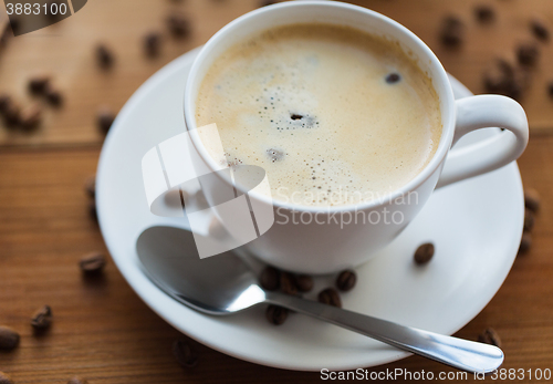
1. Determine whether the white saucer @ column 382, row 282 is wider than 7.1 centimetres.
yep
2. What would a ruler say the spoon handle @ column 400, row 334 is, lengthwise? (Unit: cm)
At full length, the spoon handle @ column 400, row 334 measures close to 7.7 centimetres.
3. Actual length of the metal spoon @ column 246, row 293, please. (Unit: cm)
End to end, the metal spoon @ column 246, row 293 spans about 12.8 centimetres.
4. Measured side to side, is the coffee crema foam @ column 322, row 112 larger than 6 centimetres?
yep
